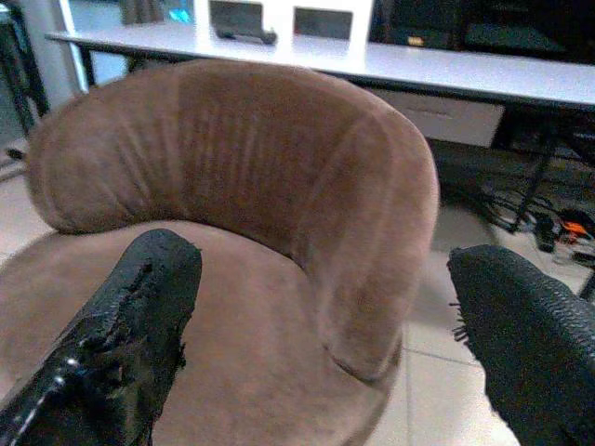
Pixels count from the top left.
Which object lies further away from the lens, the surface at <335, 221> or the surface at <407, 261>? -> The surface at <335, 221>.
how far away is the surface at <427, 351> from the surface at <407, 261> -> 689 mm.
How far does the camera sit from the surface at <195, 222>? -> 883 mm.
